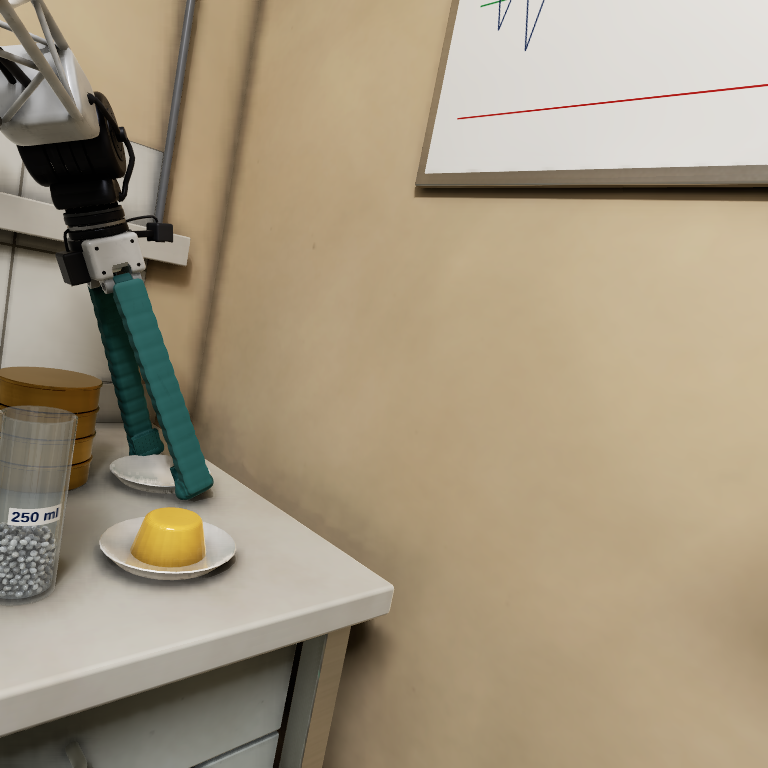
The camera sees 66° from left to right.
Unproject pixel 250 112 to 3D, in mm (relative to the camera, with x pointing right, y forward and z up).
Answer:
(-238, 1055, 483)

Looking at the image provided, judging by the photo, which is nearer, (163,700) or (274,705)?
(163,700)

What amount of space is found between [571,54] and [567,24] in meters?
0.03

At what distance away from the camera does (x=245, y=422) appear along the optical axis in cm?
101.5

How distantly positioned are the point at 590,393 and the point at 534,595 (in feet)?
0.71

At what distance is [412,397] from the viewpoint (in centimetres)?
74.5

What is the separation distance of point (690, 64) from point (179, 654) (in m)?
0.66

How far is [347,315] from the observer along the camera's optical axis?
0.84m

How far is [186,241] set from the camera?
101.3 cm

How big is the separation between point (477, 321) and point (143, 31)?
73.2 cm

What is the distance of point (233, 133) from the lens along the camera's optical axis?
107.3cm

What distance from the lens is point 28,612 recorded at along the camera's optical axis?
467 mm

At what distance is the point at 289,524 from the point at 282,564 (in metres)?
0.11

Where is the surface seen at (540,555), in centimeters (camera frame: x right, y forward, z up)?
(16.1, 60.9, -17.6)

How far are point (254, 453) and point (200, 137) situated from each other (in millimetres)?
558

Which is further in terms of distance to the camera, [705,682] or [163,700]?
[163,700]

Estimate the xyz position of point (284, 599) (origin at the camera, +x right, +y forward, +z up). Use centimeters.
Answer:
(-9.5, 56.4, -20.5)

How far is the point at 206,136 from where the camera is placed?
104.1 cm

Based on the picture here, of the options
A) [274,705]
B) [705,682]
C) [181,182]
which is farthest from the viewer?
[181,182]

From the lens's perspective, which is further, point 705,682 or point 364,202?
point 364,202

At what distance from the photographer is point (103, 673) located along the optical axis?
426 millimetres

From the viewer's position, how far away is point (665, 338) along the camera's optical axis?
53.3 centimetres

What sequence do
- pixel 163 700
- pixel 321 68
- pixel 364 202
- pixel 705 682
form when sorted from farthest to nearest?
pixel 321 68
pixel 364 202
pixel 163 700
pixel 705 682
